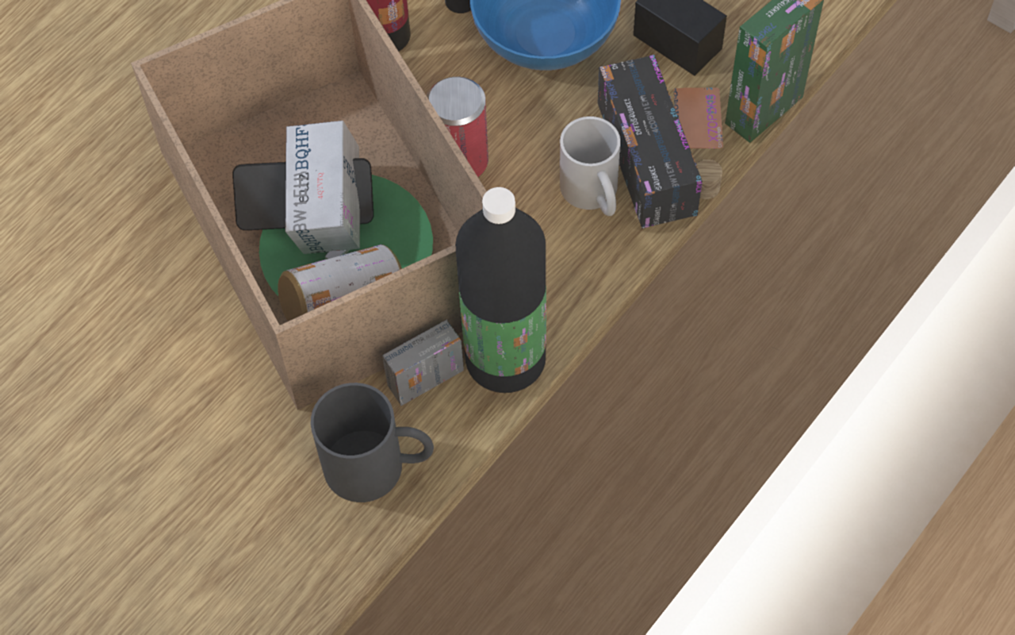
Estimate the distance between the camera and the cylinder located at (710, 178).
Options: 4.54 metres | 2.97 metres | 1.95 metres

1.95 metres

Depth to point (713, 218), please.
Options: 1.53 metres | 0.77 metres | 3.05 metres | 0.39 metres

3.05 metres

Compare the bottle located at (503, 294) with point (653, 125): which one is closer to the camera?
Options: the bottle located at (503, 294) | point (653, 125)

the bottle located at (503, 294)

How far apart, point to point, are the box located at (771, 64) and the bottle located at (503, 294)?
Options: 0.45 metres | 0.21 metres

0.45 metres

